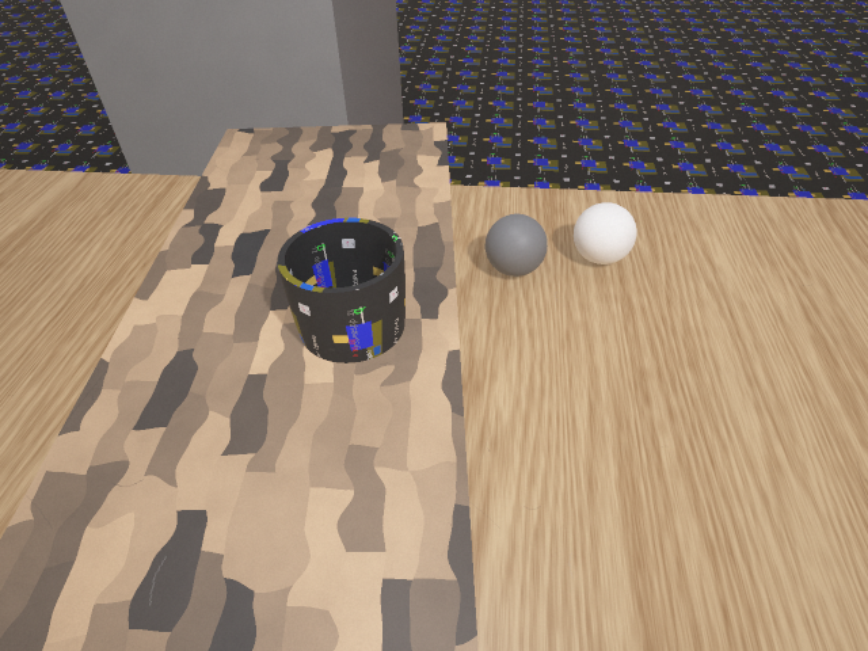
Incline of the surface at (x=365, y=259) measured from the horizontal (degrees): 88 deg
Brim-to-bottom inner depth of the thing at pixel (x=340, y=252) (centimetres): 5 cm
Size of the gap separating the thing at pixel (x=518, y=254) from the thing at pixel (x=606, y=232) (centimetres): 2 cm
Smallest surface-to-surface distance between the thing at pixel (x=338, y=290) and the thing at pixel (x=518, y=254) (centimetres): 7 cm
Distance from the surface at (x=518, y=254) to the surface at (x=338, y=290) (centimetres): 13 cm
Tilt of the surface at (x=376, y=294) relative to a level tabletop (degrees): 89 deg
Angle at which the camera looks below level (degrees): 43 deg
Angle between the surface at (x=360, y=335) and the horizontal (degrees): 87 deg
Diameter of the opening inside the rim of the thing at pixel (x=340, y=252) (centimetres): 6 cm
